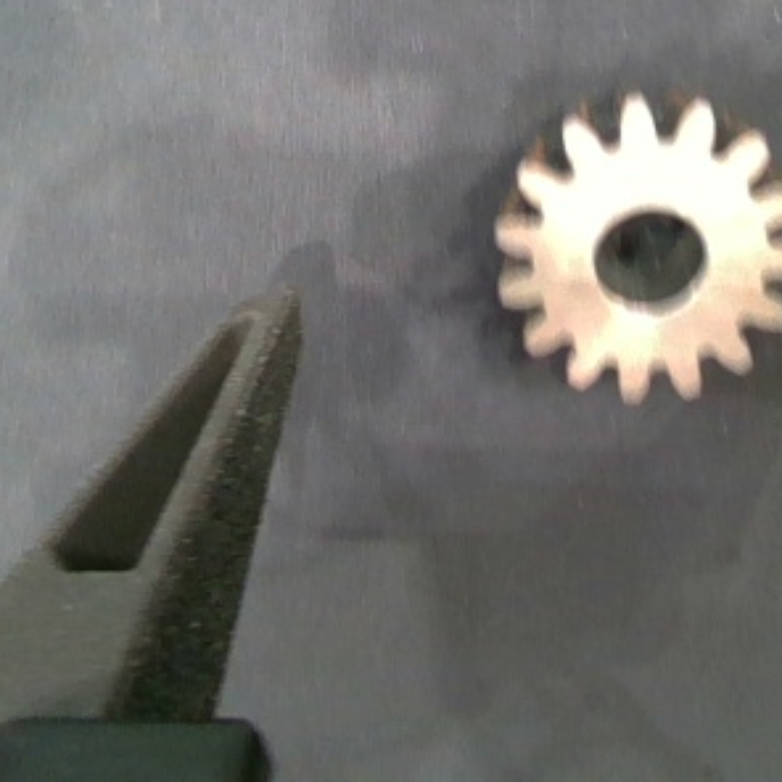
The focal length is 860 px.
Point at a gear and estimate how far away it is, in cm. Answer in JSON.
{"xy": [648, 254], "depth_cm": 13.6}
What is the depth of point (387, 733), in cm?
19.3
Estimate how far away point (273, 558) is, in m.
0.174
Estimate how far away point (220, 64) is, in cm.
13.4
